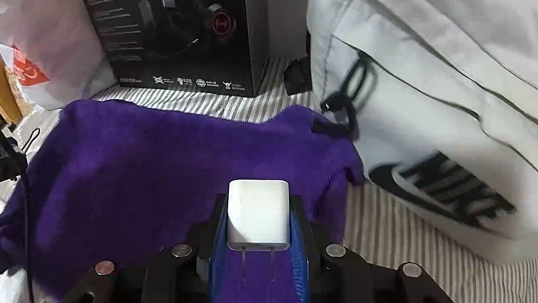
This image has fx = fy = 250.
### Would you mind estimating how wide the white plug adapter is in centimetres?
2.7 cm

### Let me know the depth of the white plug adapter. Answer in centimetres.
10.8 cm

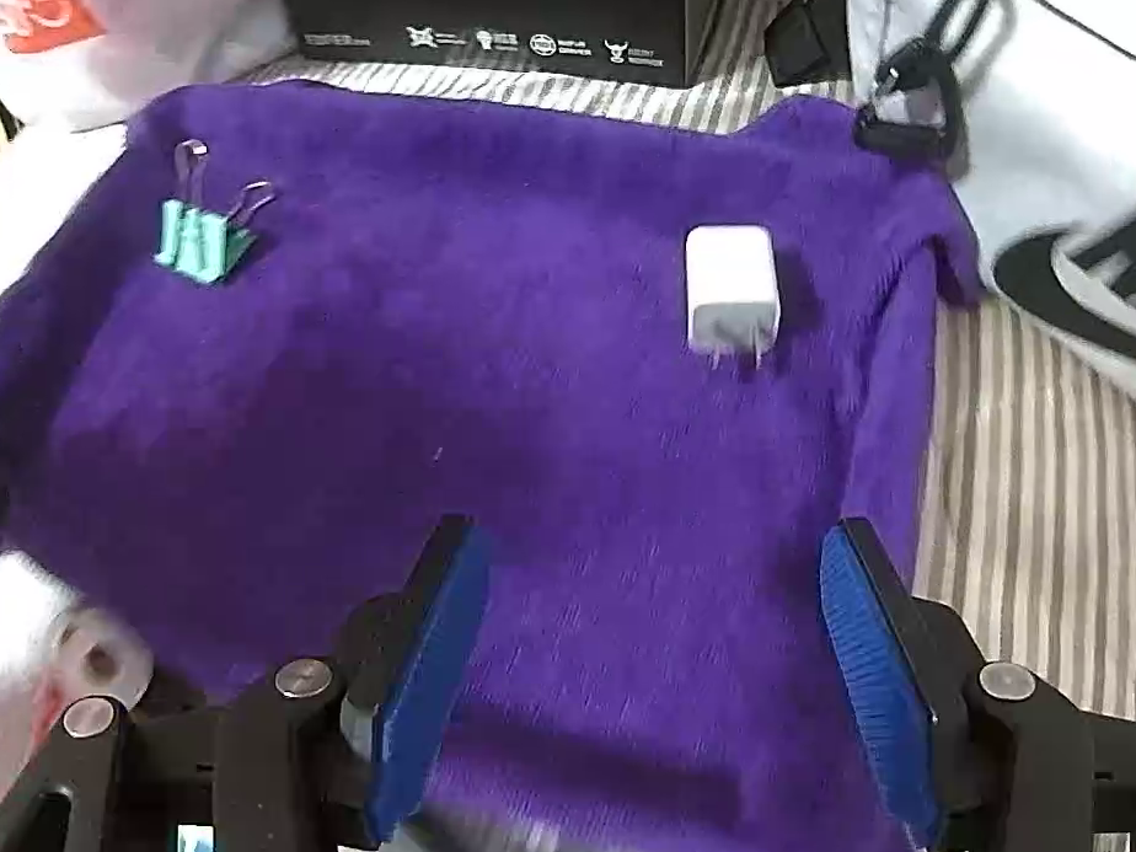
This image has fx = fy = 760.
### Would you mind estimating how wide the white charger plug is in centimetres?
2.7 cm

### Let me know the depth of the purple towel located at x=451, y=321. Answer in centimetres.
25.0 cm

